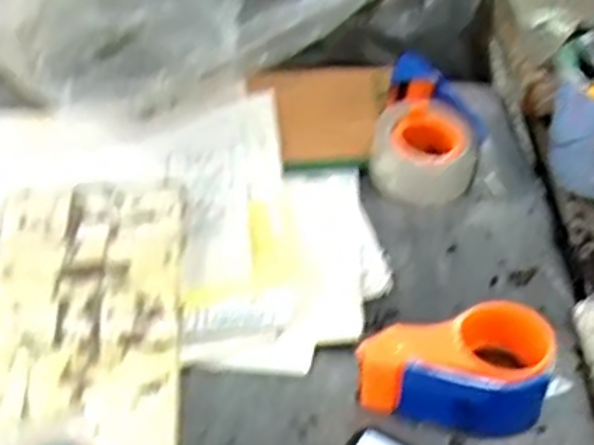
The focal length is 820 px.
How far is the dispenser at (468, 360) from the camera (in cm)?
66.8
